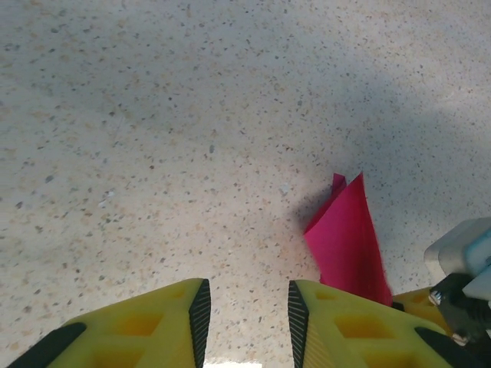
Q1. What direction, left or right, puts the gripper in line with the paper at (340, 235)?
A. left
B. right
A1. B

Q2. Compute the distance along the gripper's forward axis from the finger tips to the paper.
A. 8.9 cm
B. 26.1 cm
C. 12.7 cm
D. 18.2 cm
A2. C

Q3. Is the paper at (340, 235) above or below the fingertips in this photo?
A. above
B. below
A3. A

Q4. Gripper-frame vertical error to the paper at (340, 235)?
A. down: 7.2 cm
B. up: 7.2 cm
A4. A

